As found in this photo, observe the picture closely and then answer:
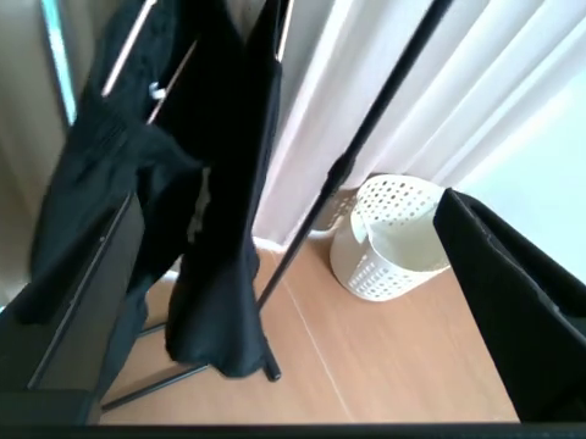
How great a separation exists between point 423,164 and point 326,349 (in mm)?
703

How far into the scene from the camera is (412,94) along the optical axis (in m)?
0.97

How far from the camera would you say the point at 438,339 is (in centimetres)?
149.5

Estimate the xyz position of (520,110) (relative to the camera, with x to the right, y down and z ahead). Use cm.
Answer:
(69.1, -33.4, 126.0)

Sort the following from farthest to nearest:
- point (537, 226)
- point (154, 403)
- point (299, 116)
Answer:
point (537, 226) → point (154, 403) → point (299, 116)

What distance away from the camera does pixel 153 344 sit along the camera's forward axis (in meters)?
1.19

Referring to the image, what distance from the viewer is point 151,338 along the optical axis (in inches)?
47.30

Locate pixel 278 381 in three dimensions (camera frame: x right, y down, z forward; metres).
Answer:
(-0.047, 0.511, 1.251)

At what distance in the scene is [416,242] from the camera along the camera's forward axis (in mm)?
1595

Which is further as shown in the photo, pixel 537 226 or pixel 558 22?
pixel 537 226

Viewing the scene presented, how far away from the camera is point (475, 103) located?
1132mm

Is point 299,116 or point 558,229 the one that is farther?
point 558,229

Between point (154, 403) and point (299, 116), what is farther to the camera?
point (154, 403)

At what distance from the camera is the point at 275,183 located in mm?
1109

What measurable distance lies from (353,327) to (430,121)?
2.439 feet

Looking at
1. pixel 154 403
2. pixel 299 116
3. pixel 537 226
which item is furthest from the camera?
pixel 537 226

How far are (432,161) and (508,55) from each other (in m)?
0.43

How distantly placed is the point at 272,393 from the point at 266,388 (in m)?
0.02

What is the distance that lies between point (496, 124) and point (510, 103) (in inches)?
4.11

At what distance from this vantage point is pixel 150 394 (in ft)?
3.67

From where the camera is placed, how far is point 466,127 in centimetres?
124.5

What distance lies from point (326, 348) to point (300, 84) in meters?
0.94

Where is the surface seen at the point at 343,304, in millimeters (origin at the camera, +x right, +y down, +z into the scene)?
(182, 313, 1484)
